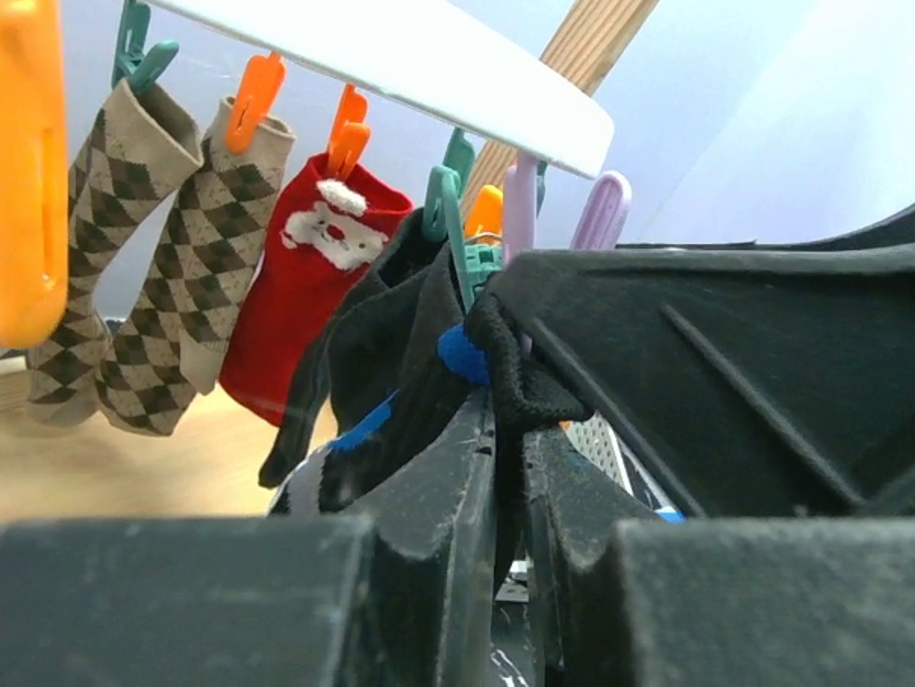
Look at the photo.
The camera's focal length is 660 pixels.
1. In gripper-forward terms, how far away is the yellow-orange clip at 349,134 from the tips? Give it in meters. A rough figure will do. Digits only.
0.24
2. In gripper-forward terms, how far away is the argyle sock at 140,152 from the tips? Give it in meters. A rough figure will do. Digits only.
0.21
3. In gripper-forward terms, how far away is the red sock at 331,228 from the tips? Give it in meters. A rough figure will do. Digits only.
0.22
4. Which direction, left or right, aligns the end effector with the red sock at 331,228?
left
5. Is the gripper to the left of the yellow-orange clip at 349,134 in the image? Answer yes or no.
no
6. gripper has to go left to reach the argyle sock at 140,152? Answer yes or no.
yes
